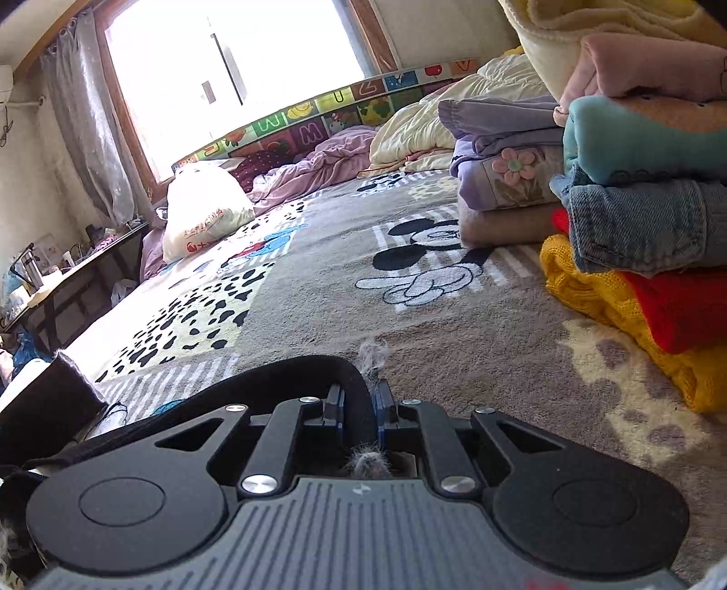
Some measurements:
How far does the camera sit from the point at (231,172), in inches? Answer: It's roughly 53.4 in from the lens.
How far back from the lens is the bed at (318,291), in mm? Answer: 394 mm, roughly.
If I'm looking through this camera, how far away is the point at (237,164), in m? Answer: Maybe 1.394 m.
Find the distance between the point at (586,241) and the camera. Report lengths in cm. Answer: Its depth is about 11.5 cm.
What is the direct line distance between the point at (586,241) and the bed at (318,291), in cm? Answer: About 31.3 cm apart.
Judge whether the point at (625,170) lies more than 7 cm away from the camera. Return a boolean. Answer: true
